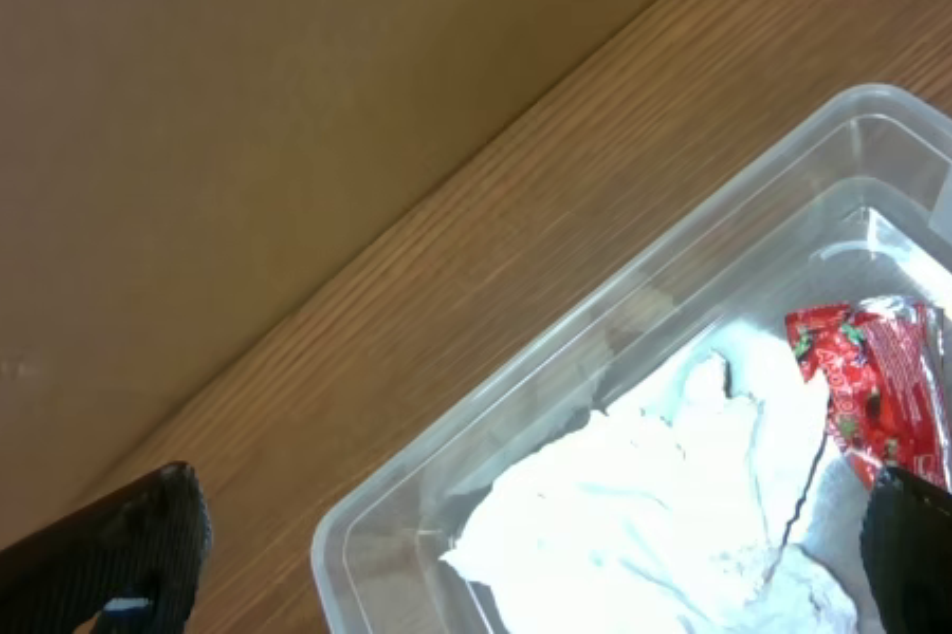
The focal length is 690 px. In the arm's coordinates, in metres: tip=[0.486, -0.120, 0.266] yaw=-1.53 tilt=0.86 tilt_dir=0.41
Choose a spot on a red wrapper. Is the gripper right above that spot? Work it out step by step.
Red wrapper: at (868, 341)
Going straight down, the gripper lands at: (747, 506)
Offset right in the picture ≈ 0.060 m
Offset up in the picture ≈ 0.071 m
Picture right, in the arm's axes = (cos(yaw), sin(yaw)) = (cos(-1.53), sin(-1.53)) = (0.041, -0.999)
Picture up, in the arm's axes = (-sin(yaw), cos(yaw)) = (0.999, 0.041)
Move = offset right × picture right + offset up × picture up = 0.060 × (0.041, -0.999) + 0.071 × (0.999, 0.041) = (0.073, -0.057) m
Target = tip + move = (0.486, -0.120) + (0.073, -0.057) = (0.559, -0.177) m
Distance to move = √(0.073² + (-0.057)²) = 0.093 m
Lined up (within 0.02 m)? 0.093 ≥ 0.02, so no
